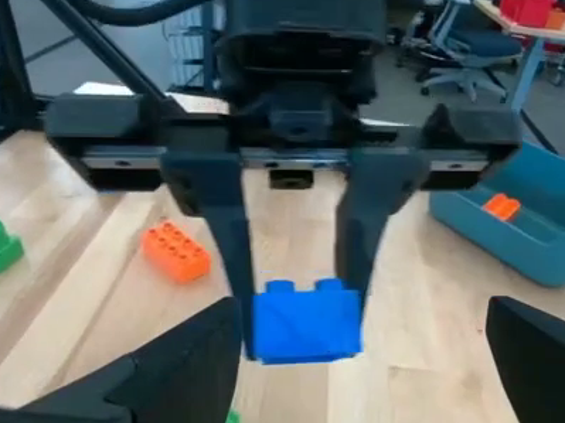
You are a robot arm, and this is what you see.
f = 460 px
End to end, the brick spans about four centimetres.
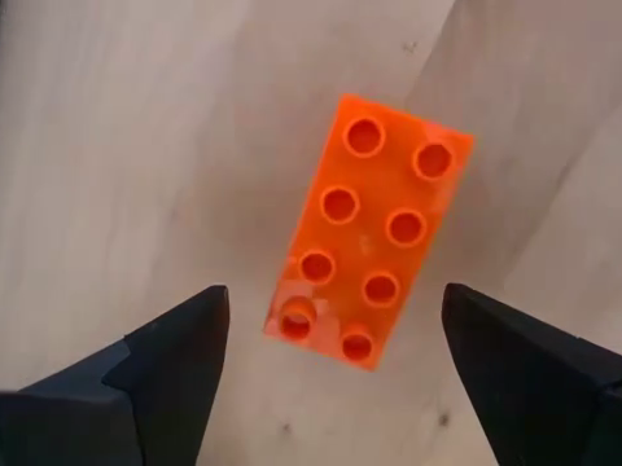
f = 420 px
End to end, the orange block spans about six centimetres.
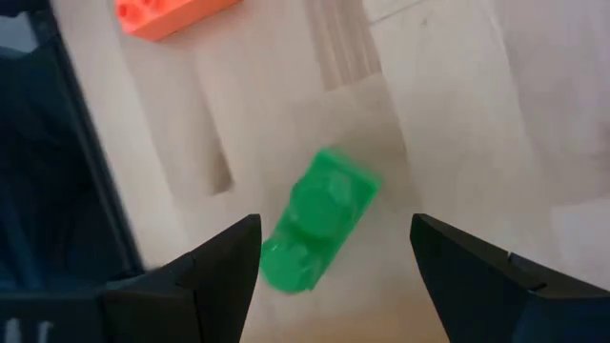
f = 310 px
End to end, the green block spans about six centimetres.
